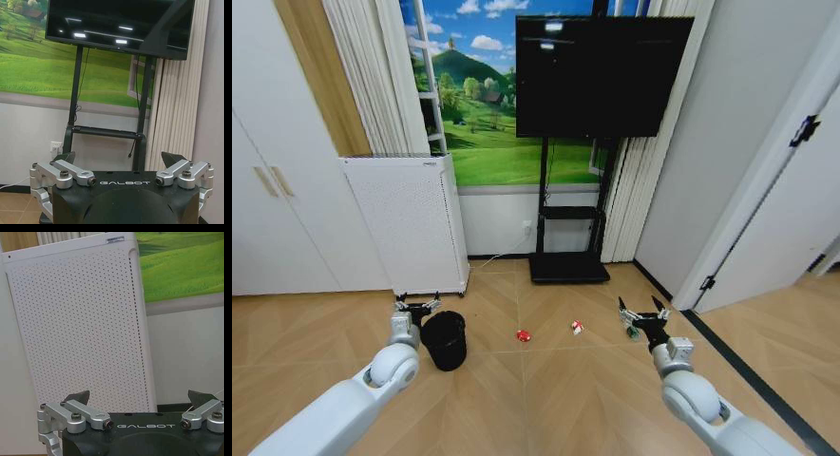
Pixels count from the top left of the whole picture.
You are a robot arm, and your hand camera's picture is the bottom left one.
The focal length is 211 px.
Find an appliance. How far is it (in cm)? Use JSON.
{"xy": [79, 321], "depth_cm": 85.7}
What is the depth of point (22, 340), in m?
0.91
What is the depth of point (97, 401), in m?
0.93
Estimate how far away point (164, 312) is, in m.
1.32
